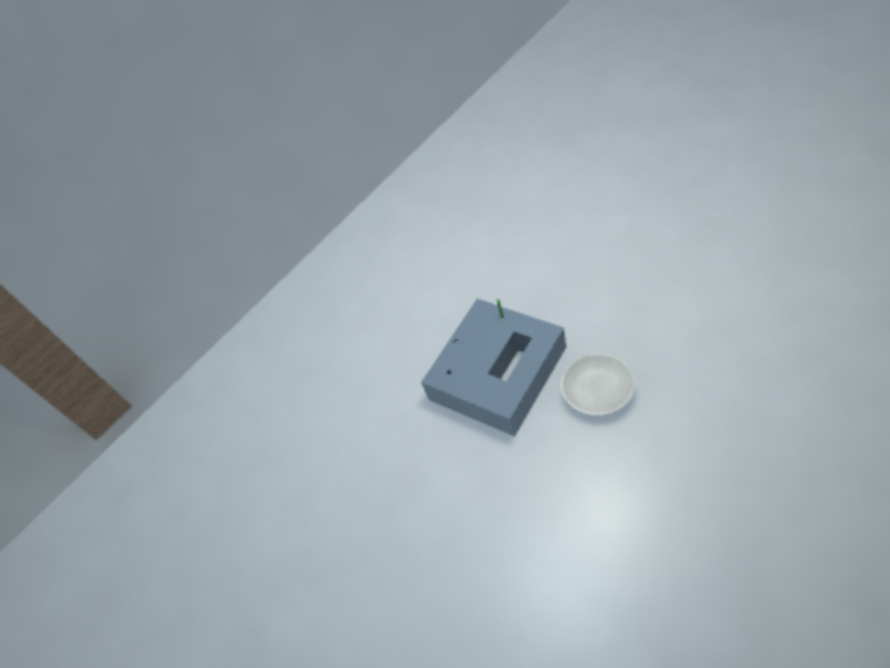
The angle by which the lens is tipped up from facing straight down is 38°.
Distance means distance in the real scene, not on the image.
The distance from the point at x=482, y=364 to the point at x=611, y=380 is 15.3 centimetres.
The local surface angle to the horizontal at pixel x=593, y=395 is 1°.
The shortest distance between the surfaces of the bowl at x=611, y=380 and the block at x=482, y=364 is 1.9 centimetres.
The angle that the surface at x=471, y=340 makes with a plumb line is 90°.
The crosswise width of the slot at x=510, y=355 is 2.6 centimetres.
